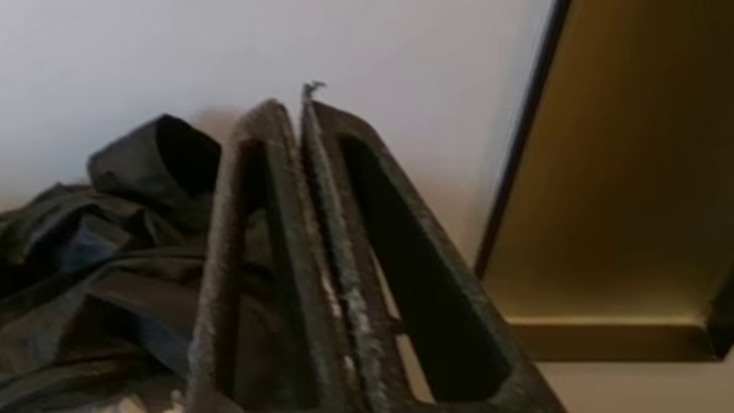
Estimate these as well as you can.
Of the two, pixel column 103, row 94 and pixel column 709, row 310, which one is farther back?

Pixel column 709, row 310.

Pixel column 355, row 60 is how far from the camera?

69.8 cm.

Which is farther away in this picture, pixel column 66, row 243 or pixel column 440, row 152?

Pixel column 440, row 152.

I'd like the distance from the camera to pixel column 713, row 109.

80.4 cm.

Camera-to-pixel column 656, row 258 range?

98.3 cm.

